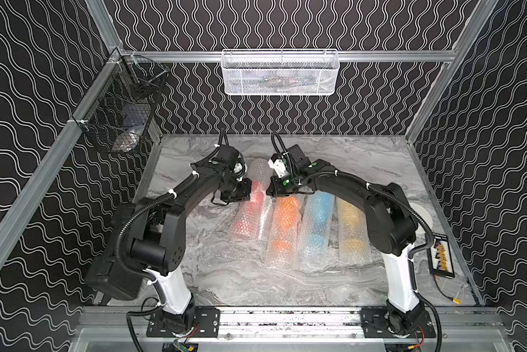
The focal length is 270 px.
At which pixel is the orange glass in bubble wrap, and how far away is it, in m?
(282, 250), 0.811 m
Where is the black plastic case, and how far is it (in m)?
(112, 277), 0.667 m
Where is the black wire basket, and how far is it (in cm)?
(116, 113), 95.2 cm
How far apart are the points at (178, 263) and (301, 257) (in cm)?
46.3
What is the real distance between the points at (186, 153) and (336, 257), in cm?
74.3
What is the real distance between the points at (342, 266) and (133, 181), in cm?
86.3
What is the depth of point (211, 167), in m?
0.674
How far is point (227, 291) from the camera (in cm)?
81.7
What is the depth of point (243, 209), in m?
0.895
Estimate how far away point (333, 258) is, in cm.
88.4
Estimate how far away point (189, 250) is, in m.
0.899
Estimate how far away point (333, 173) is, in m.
0.661
